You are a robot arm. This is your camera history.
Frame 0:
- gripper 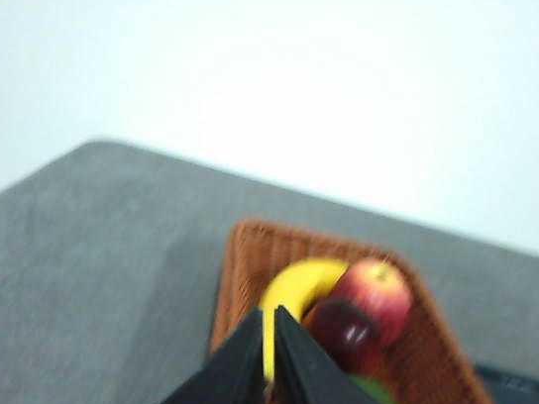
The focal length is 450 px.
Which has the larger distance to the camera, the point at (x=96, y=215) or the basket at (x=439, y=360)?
Probably the point at (x=96, y=215).
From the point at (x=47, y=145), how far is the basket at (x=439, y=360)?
69.3cm
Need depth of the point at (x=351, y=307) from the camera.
35.4cm.
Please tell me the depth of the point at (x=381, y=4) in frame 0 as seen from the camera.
About 66.6cm.
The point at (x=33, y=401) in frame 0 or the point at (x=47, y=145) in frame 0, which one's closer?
The point at (x=33, y=401) in frame 0 is nearer.
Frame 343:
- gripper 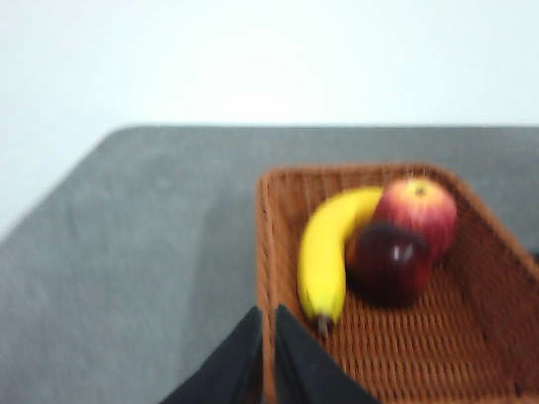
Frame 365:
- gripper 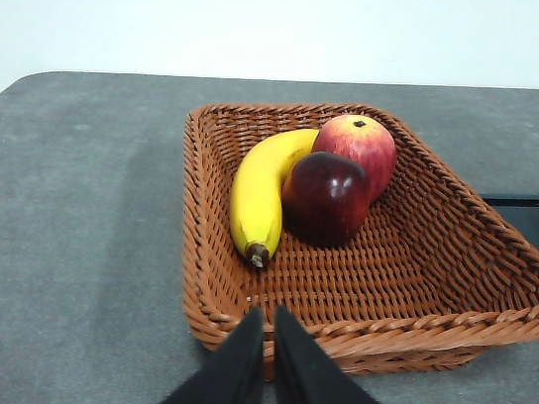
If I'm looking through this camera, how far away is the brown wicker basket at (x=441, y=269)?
Looks like 30.3cm.
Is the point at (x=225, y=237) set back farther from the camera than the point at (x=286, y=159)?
No.
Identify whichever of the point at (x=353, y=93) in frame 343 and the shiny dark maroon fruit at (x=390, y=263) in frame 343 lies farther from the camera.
The farther one is the point at (x=353, y=93) in frame 343.
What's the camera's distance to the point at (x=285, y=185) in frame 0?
Maybe 79.3cm.
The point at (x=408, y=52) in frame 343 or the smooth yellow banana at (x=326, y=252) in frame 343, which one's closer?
The smooth yellow banana at (x=326, y=252) in frame 343, it seems.
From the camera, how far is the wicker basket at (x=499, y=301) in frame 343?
It's roughly 32.8cm from the lens.
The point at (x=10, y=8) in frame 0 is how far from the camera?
68.1cm or so.
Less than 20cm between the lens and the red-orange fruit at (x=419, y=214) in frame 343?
No.
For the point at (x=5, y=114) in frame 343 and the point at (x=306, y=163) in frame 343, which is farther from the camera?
It's the point at (x=5, y=114) in frame 343.
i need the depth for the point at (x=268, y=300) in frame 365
28.5cm or so.
